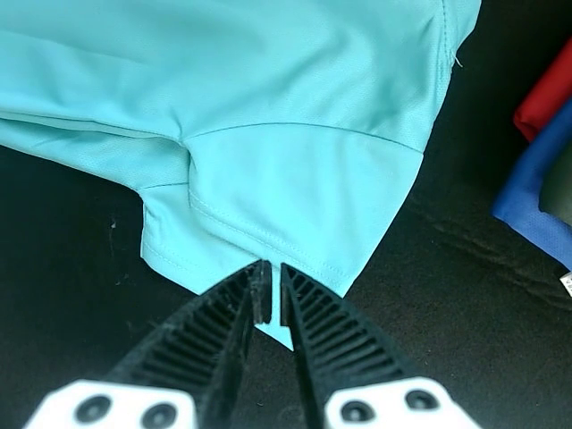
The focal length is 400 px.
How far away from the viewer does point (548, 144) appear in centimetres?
21.2

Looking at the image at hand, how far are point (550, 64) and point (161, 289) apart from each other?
28.3 cm

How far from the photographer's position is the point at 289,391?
0.842 feet

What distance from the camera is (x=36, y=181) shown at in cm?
23.9

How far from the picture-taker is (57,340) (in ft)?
0.80

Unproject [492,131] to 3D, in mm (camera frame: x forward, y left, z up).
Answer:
(258, -122, 53)

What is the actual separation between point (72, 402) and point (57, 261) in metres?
0.20

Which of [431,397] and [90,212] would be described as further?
[90,212]

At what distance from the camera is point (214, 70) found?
0.717 feet

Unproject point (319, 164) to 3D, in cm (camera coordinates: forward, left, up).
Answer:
(22.6, -1.1, 2.8)

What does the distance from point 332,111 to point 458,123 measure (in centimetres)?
8.8

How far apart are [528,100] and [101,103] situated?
24.4 cm

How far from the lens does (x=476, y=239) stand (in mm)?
261

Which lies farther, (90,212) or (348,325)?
(90,212)

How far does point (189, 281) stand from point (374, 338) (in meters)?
0.15

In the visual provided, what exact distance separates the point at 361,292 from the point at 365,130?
102 mm

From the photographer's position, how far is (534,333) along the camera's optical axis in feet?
0.88

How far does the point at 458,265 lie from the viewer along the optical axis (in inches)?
10.26

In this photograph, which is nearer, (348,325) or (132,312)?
(348,325)

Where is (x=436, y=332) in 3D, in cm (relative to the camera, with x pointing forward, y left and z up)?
(26.2, -8.9, -7.7)

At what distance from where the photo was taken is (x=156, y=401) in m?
0.07
